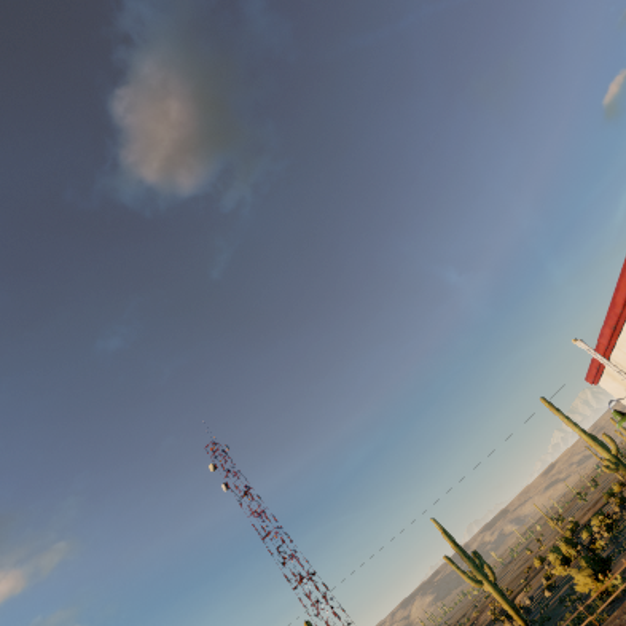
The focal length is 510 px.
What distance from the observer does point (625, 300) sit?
670 centimetres

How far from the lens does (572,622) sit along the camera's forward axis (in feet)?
75.9

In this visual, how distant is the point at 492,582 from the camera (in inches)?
1553

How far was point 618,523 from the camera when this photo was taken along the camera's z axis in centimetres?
4736

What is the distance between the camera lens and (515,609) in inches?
1511

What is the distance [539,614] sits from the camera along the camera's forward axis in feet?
124

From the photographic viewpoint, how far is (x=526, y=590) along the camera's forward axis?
235 feet
